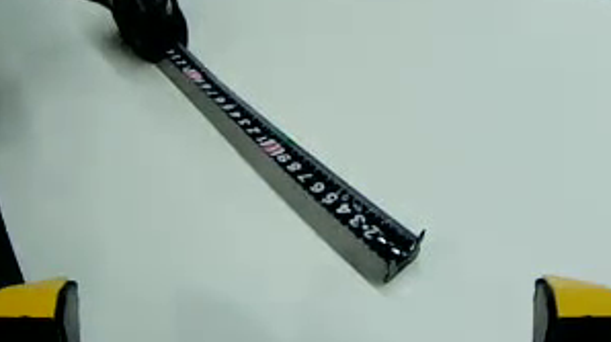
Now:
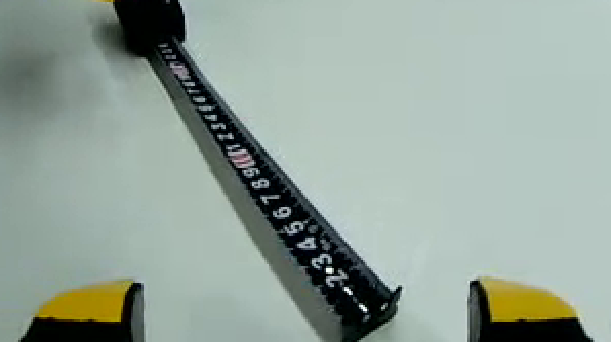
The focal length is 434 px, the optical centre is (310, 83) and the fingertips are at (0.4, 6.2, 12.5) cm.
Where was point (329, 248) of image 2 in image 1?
[361, 210]
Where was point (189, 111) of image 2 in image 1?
[213, 111]
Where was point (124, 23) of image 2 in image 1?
[123, 31]
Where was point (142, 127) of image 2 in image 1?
[163, 127]
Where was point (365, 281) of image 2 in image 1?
[395, 231]
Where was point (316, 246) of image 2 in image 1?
[351, 210]
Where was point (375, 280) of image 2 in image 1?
[402, 229]
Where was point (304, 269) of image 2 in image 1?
[345, 227]
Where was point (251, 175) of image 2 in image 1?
[284, 160]
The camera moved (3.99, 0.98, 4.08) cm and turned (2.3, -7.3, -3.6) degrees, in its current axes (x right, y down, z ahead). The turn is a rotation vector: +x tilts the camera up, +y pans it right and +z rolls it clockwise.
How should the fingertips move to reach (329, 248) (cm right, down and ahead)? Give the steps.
In image 1: (361, 210)
Lens distortion: small
With the camera's turn undone = (361, 210) rotated by (-2.3, 7.3, 3.6) degrees = (410, 237)
Parallax in x = 410 − 329 = 81 px
Pixels from centre = 410 − 310 = 100 px
Depth = (focal length × move right − pixels from centre × move ahead) / parallax = (434 × 3.99 − 100 × 4.08) / 81 = (1731.66 − 408) / 81 = 1323.66 / 81 = 16.3 cm
Right of the camera ≈ 0.7 cm
Down from the camera ≈ 6.6 cm
From the fingertips = (right, down, depth) − fingertips = (0.7, 6.6, 16.3) − (0.4, 6.2, 12.5) = (0.3, 0.4, 3.8) cm
Would closing now pinch that exact spot? no
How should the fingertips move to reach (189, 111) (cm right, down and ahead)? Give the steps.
In image 1: (213, 111)
Lens distortion: small
With the camera's turn undone = (213, 111) rotated by (-2.3, 7.3, 3.6) degrees = (267, 123)
Parallax in x = 267 − 189 = 78 px
Pixels from centre = 267 − 310 = -43 px
Depth = (focal length × move right − pixels from centre × move ahead) / parallax = (434 × 3.99 − (-43) × 4.08) / 78 = (1731.66 − (-175.44)) / 78 = 1907.1 / 78 = 24.4 cm
Right of the camera ≈ -7.0 cm
Down from the camera ≈ 1.7 cm
From the fingertips = (right, down, depth) − fingertips = (-7.0, 1.7, 24.4) − (0.4, 6.2, 12.5) = (-7.4, -4.5, 11.9) cm
Would closing now pinch that exact spot? no
